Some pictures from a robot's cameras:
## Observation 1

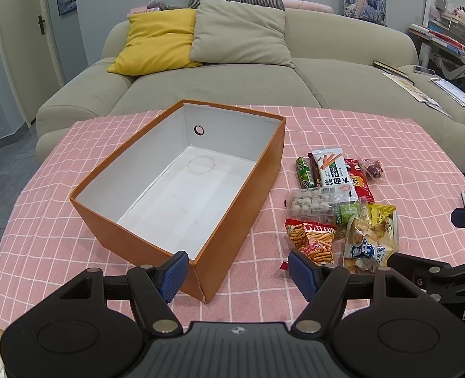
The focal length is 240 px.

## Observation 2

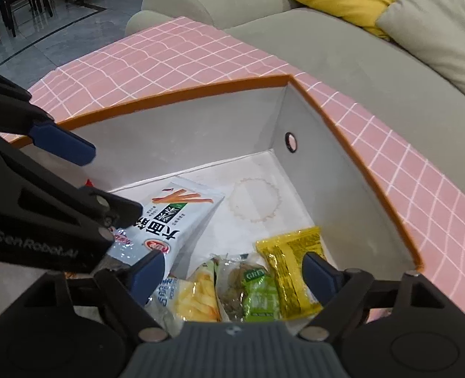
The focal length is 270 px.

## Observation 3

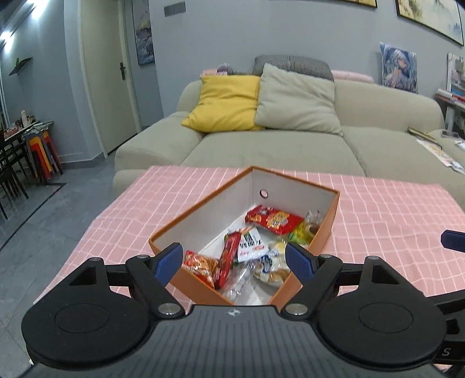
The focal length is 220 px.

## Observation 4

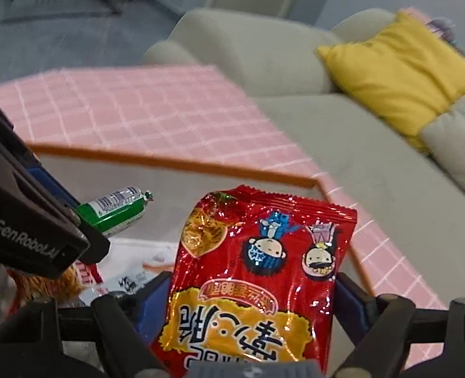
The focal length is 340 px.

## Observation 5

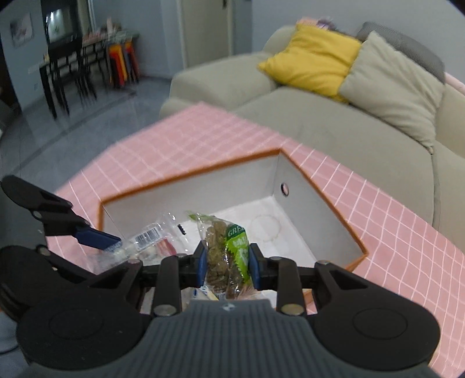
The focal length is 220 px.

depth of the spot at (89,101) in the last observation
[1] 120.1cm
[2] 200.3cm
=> 2
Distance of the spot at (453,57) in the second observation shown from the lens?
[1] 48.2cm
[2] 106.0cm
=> 1
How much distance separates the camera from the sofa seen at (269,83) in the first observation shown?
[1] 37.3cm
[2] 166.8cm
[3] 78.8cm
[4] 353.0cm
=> 3
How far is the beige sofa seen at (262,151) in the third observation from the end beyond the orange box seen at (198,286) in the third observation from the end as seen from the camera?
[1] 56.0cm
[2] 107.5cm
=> 1
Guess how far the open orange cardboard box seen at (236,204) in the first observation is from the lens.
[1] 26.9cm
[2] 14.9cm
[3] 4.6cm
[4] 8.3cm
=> 1
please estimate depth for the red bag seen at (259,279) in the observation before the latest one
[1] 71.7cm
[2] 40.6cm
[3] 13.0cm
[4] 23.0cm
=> 3
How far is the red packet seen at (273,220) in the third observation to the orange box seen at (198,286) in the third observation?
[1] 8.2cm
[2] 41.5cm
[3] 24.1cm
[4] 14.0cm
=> 3
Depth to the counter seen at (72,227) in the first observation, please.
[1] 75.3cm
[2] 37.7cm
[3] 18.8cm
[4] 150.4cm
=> 2
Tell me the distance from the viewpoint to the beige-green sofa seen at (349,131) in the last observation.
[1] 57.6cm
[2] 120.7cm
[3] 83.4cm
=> 1
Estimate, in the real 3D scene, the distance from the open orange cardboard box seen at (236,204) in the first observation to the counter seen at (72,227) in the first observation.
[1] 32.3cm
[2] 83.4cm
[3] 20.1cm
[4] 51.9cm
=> 1
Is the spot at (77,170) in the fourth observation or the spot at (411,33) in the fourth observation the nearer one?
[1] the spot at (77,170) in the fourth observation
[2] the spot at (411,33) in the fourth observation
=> 1
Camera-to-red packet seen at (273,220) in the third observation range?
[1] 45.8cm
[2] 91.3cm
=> 1
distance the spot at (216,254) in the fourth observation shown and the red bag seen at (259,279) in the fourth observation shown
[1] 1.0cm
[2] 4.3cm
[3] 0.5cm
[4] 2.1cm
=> 4
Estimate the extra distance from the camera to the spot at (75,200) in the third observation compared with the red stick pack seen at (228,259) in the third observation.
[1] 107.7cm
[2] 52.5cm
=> 1
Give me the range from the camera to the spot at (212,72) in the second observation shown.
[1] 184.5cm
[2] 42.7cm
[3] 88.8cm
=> 2
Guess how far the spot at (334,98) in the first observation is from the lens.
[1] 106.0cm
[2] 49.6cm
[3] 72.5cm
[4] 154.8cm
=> 3
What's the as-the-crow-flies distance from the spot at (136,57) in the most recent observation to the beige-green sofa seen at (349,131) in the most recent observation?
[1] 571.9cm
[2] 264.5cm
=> 2
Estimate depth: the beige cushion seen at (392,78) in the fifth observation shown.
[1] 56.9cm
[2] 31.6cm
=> 1
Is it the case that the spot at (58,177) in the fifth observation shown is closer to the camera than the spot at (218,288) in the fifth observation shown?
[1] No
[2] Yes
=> 1
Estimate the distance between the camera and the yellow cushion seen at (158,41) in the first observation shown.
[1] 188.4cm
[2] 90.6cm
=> 2
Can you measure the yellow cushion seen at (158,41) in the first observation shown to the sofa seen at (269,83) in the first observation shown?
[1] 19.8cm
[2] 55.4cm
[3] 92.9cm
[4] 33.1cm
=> 2
